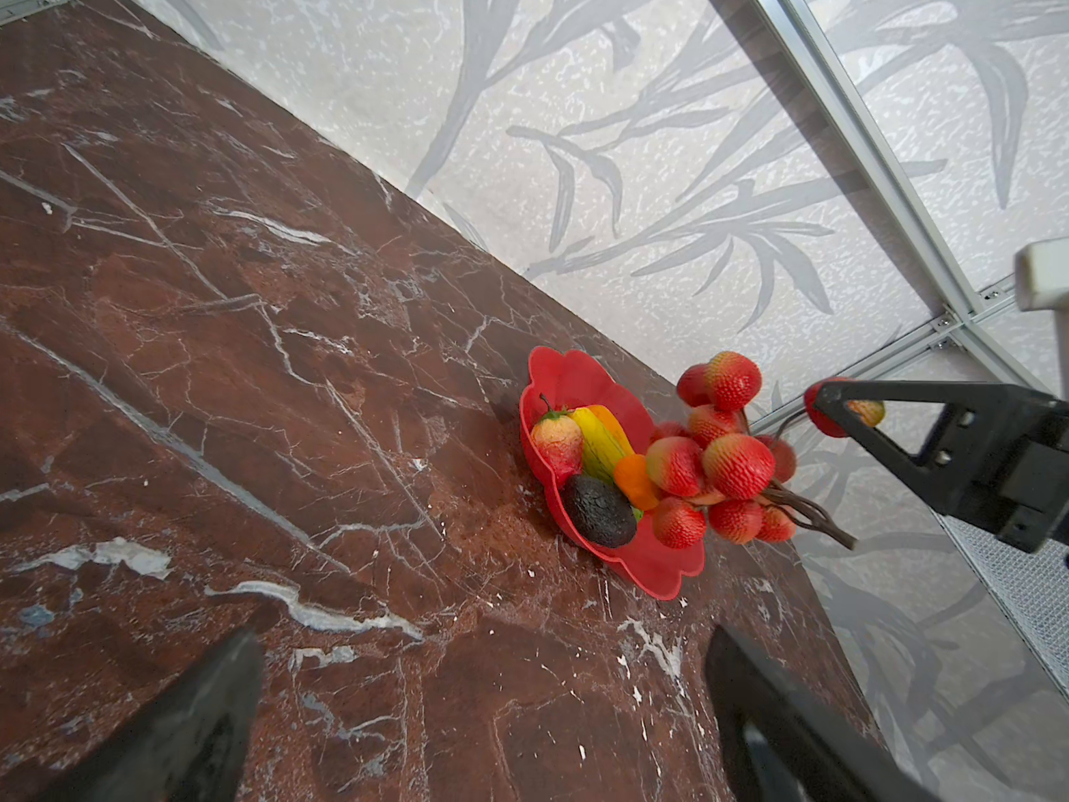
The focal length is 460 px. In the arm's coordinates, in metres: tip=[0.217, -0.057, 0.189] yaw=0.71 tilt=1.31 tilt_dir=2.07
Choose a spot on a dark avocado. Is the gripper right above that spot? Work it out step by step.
Dark avocado: at (601, 513)
Where the gripper would land: (215, 770)
Gap right in the picture ~ 0.245 m
Gap up in the picture ~ 0.181 m
Picture right, in the arm's axes = (cos(yaw), sin(yaw)) = (cos(0.71), sin(0.71)) = (0.758, 0.652)
Picture up, in the arm's axes = (-sin(yaw), cos(yaw)) = (-0.652, 0.758)
Move = gap right * picture right + gap up * picture up = 0.245 * (0.758, 0.652) + 0.181 * (-0.652, 0.758) = (0.068, 0.297) m
Target = tip + move = (0.217, -0.057) + (0.068, 0.297) = (0.285, 0.240) m
Length of the move = sqrt(0.068**2 + 0.297**2) = 0.305 m
Lined up (within 0.02 m)? 0.305 >= 0.02, so no
